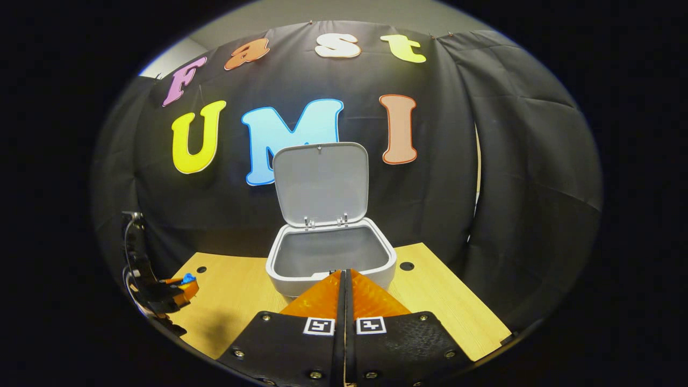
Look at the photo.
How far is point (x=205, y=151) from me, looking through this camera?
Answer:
Its depth is about 0.439 metres.
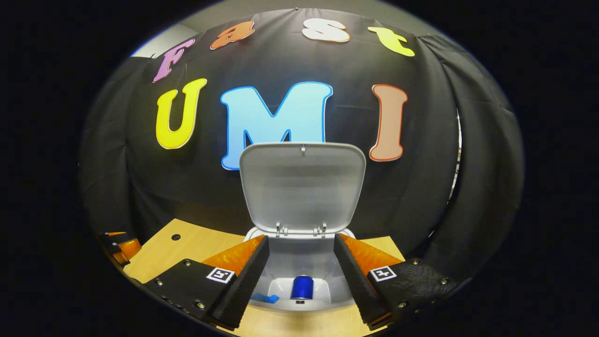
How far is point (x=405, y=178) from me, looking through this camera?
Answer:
Its depth is about 0.466 metres.
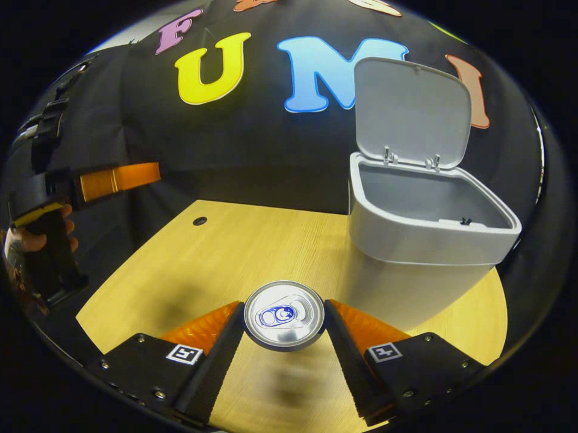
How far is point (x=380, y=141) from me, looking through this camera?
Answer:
Its depth is about 0.256 metres.
